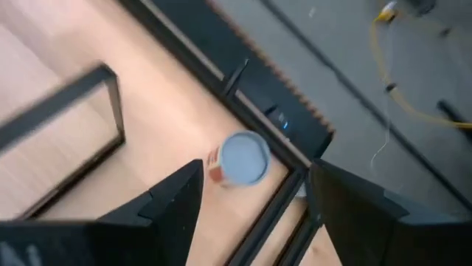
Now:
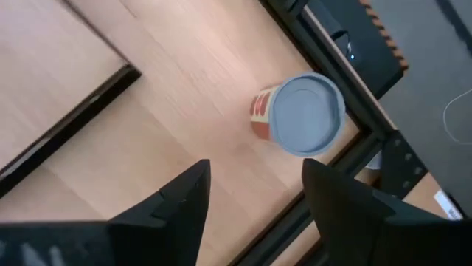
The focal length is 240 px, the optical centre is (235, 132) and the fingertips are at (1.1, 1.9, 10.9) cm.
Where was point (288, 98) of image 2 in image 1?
[231, 148]
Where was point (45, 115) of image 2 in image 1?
[58, 172]
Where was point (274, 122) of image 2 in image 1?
[224, 164]
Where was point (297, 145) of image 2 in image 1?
[242, 179]
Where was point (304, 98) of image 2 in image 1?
[241, 147]
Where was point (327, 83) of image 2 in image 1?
[255, 136]
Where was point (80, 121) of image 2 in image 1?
[81, 177]
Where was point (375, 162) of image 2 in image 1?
[301, 191]
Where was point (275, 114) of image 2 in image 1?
[224, 159]
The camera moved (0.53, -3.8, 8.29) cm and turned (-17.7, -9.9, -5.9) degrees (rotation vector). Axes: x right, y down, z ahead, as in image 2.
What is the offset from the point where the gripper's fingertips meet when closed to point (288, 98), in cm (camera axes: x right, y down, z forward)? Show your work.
In image 1: (231, 148)
Lens distortion: small
Without the rotation = (231, 148) rotated by (17.7, 9.9, 5.9) degrees = (276, 74)
Disparity in y = 74 - 98 = -24 px
Pixels from centre = 74 - 132 = -58 px
Depth = (focal length · move down - pixels from centre · move ahead) / disparity = (240 · (-3.8) - (-58) · 8.29) / (-24) = (-912 - (-480.82)) / (-24) = -431.18 / (-24) = 18.0 cm
Right of the camera = (x - centre x) · depth / focal length = (288 - 235) · 18.0 / 240 = 4.0 cm
Down from the camera = (y - centre y) · depth / focal length = (98 - 132) · 18.0 / 240 = -2.5 cm
Offset = (right, down, depth) - fingertips = (4.0, -2.5, 18.0) - (1.1, 1.9, 10.9) = (2.9, -4.4, 7.1) cm
Between the fingers? no
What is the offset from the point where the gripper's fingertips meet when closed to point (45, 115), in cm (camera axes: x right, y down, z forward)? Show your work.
In image 1: (58, 172)
Lens distortion: small
Without the rotation = (58, 172) rotated by (17.7, 9.9, 5.9) degrees = (115, 82)
Disparity in x = 115 - 45 = 70 px
Pixels from centre = 115 - 235 = -120 px
Depth = (focal length · move right - pixels from centre · move ahead) / disparity = (240 · 0.53 - (-120) · 8.29) / 70 = (127.2 - (-994.8)) / 70 = 1122 / 70 = 16.0 cm
Right of the camera = (x - centre x) · depth / focal length = (45 - 235) · 16.0 / 240 = -12.7 cm
Down from the camera = (y - centre y) · depth / focal length = (115 - 132) · 16.0 / 240 = -1.1 cm
Offset = (right, down, depth) - fingertips = (-12.7, -1.1, 16.0) - (1.1, 1.9, 10.9) = (-13.8, -3.0, 5.1) cm
Between the fingers? no
